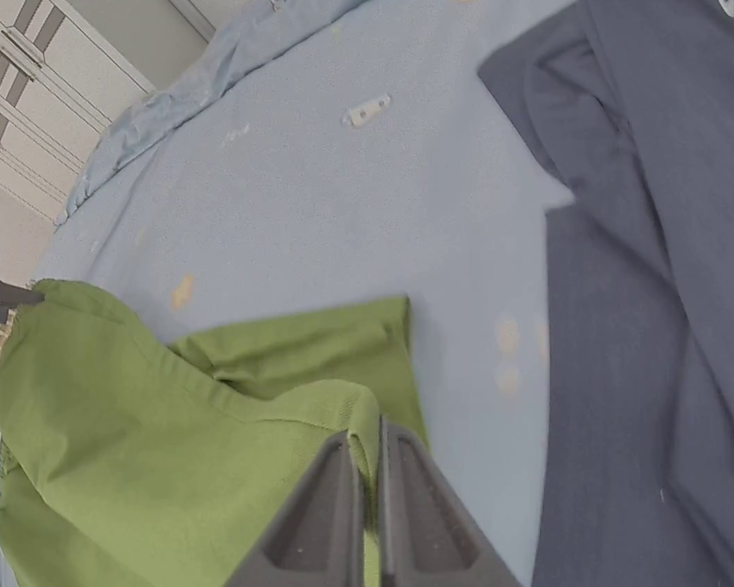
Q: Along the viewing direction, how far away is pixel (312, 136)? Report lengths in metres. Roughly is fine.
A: 0.32 m.
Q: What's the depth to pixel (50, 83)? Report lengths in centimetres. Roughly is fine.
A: 103 cm.
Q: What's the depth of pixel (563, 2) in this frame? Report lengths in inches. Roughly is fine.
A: 9 in.
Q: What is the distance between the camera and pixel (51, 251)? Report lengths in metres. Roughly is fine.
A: 0.93 m.
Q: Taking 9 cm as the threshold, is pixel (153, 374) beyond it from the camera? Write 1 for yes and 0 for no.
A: 1
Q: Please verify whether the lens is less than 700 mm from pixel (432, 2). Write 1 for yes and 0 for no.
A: 1
